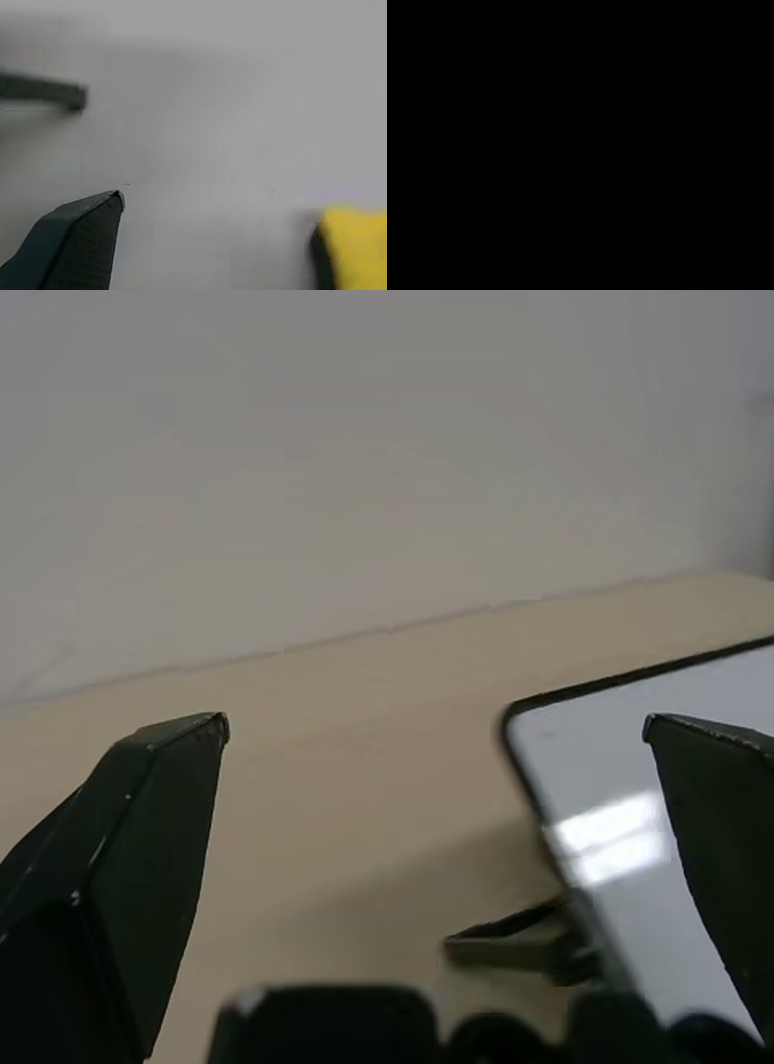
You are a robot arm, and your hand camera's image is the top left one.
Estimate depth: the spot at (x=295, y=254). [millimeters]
190 mm.

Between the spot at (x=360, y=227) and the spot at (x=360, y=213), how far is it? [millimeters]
7 mm.

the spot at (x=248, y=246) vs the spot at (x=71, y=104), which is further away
The spot at (x=71, y=104).

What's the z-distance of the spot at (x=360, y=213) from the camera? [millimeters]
185 mm.

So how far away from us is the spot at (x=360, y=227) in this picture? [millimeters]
180 mm.

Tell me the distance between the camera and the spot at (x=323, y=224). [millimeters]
184 mm.

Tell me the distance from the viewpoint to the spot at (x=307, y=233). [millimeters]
197 mm.

